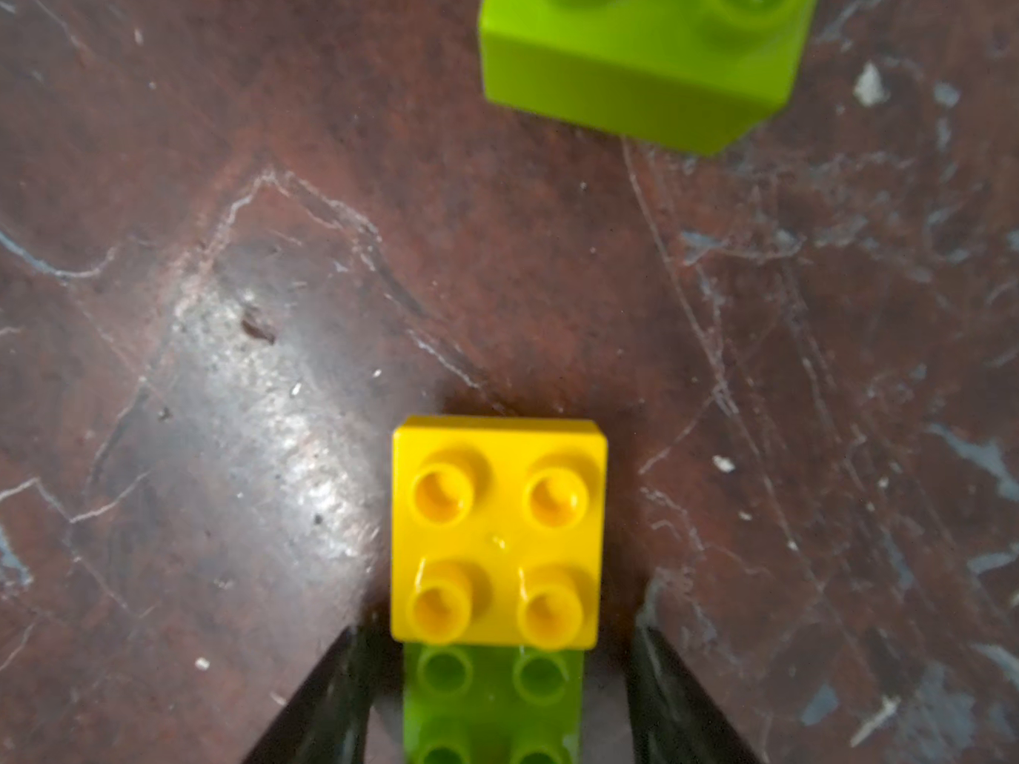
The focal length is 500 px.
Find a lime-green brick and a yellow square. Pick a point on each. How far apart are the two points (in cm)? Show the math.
Lime-green brick: pixel (490, 699), depth ≈ 8.1 cm
Yellow square: pixel (499, 483), depth ≈ 7.3 cm
Gap across the image ≈ 3.5 cm
Depth gap = 8.1 - 7.3 = 0.8 cm
Distance = √(gap across the image² + depth gap²) = √(3.5² + 0.8²) = 3.6 cm
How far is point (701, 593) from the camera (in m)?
0.096
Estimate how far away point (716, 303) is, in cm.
9.0
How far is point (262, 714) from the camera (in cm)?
10.0
